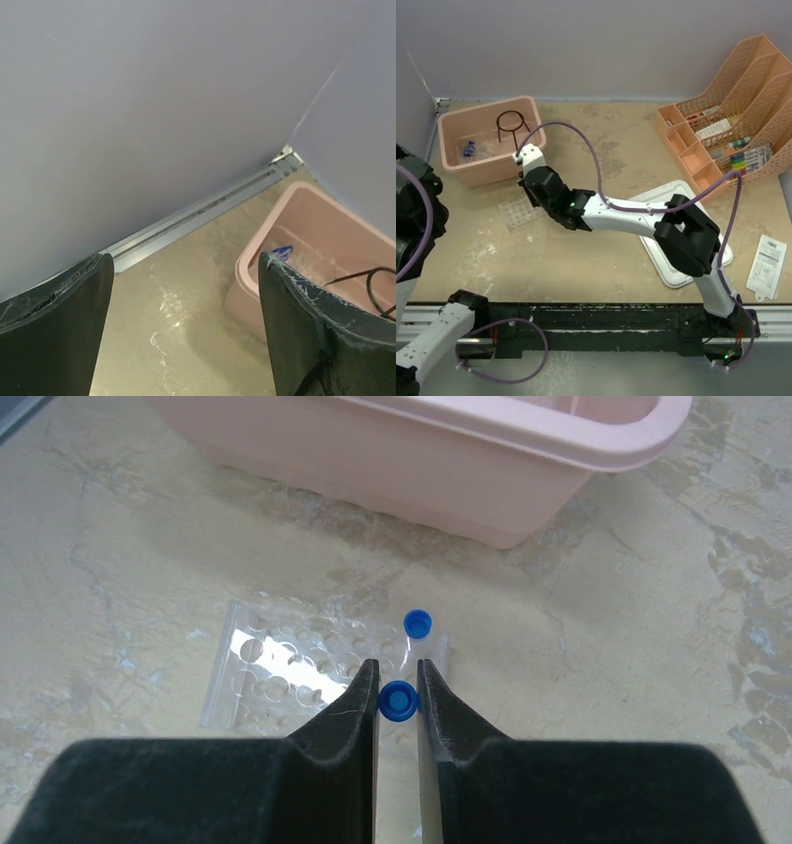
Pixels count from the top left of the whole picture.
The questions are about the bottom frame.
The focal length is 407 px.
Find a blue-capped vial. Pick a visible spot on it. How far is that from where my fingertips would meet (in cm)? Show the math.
Where the fingertips would meet: pixel (398, 668), depth ≈ 15.0 cm
Blue-capped vial: pixel (398, 701), depth ≈ 13.1 cm
Ahead = object depth − fingertip depth = 13.1 − 15.0 = -1.9 cm
Right of the fingertips ≈ 0.0 cm
Down from the fingertips ≈ 0.9 cm
Total distance = √(ahead² + right² + down²) = √((-1.9)² + 0.0² + 0.9²) = 2.1 cm
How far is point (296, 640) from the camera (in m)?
0.27
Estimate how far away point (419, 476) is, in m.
0.22
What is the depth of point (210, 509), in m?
0.29
